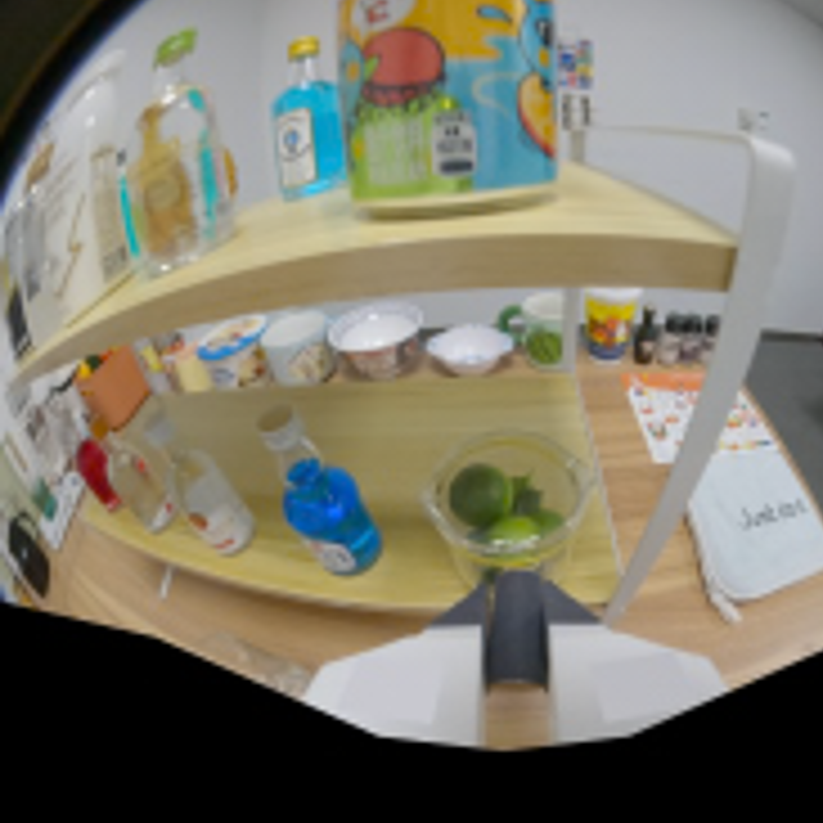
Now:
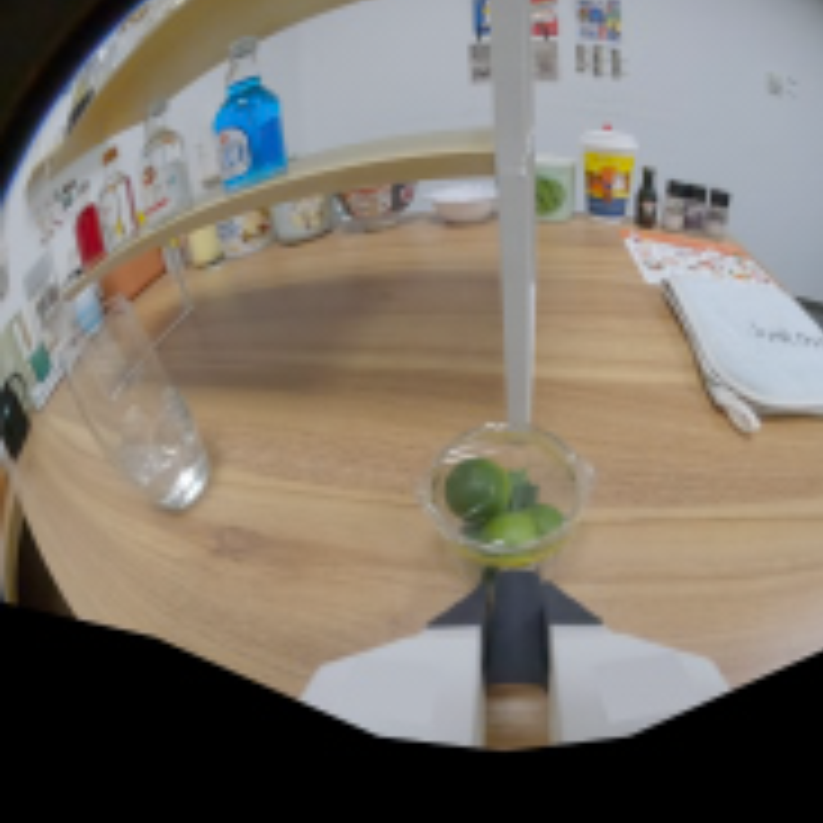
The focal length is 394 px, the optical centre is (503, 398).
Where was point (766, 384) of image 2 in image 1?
[750, 582]
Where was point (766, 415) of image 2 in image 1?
[747, 604]
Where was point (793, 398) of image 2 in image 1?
[768, 587]
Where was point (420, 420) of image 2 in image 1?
hidden
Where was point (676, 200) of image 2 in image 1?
[674, 336]
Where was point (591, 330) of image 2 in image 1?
[615, 539]
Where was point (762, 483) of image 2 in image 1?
[737, 657]
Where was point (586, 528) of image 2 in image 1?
hidden
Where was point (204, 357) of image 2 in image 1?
hidden
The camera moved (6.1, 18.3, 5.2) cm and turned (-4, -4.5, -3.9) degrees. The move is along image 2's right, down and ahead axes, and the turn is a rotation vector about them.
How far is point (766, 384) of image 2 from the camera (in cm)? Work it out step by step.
In image 1: (750, 582)
Lens distortion: too large to triangulate
Depth ≈ 23.3 cm
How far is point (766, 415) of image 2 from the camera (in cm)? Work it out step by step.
In image 1: (747, 604)
Lens distortion: too large to triangulate
Depth ≈ 23.8 cm
